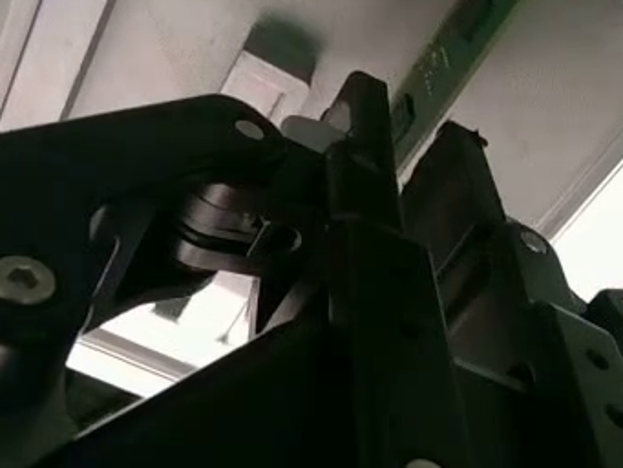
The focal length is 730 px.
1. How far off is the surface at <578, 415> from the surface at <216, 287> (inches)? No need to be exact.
Somewhere around 6 in.
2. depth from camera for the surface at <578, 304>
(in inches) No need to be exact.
Approximately 5 in.
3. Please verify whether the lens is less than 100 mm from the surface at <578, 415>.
yes
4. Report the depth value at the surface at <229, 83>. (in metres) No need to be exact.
That's 0.16 m.
